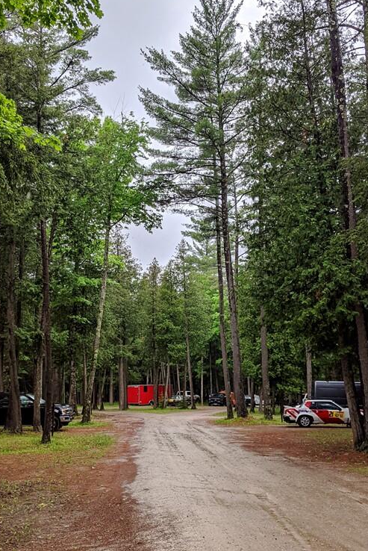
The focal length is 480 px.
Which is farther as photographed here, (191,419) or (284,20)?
(191,419)

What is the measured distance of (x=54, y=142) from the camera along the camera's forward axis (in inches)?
299

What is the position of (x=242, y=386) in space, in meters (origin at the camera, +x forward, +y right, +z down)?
(23.63, 2.88, 5.47)

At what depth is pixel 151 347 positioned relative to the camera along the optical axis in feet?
139

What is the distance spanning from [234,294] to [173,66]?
11178mm

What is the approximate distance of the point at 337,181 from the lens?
1302cm

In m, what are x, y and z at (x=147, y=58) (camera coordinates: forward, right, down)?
(21.69, -1.66, -9.86)

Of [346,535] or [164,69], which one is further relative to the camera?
[164,69]

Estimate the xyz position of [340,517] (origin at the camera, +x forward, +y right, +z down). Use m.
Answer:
(6.06, 1.97, 3.05)

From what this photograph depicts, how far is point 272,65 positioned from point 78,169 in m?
6.82

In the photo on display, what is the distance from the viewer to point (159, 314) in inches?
1636

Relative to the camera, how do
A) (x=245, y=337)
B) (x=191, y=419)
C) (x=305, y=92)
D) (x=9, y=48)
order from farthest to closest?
(x=245, y=337)
(x=191, y=419)
(x=305, y=92)
(x=9, y=48)

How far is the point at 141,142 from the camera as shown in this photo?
2413 cm

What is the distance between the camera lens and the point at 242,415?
23.6 m

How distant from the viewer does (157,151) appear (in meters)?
23.7

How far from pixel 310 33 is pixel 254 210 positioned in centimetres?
532

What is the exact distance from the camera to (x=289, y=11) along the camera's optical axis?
1374 cm

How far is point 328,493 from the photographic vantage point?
24.7 feet

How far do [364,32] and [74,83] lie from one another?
894 centimetres

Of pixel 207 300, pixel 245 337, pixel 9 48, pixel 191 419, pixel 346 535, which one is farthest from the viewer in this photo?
pixel 207 300

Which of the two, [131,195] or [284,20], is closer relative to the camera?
[284,20]

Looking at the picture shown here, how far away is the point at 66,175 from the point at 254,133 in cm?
607

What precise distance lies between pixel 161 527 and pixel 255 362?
1138 inches
